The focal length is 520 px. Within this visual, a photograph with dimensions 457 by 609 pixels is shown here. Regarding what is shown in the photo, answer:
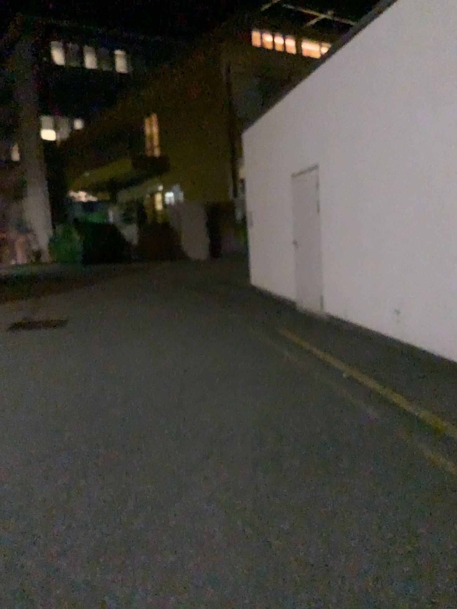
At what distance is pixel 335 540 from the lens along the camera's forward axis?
2.32m

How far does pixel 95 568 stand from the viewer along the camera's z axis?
7.15ft

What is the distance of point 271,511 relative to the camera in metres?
2.55

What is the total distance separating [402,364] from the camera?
16.1 ft

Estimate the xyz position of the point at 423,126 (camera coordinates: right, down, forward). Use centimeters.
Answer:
(174, -152, 459)

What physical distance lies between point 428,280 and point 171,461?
2.98 meters

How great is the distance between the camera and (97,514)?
101 inches

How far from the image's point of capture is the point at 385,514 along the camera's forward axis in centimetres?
251

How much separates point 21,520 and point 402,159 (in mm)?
4302

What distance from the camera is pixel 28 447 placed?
3.40 meters

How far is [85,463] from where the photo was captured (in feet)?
10.3

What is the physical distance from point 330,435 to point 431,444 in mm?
615

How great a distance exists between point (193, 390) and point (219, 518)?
1.97 meters

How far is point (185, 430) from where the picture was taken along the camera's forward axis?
11.7ft

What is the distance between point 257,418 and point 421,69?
341 centimetres

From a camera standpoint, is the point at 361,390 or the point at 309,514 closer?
the point at 309,514

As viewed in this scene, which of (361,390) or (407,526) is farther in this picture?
(361,390)

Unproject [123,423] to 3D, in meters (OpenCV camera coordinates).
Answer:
(-0.75, 0.91, 3.74)

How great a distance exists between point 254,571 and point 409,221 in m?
3.71

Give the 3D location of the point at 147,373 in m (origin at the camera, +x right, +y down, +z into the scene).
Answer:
(-0.77, 0.73, 4.97)
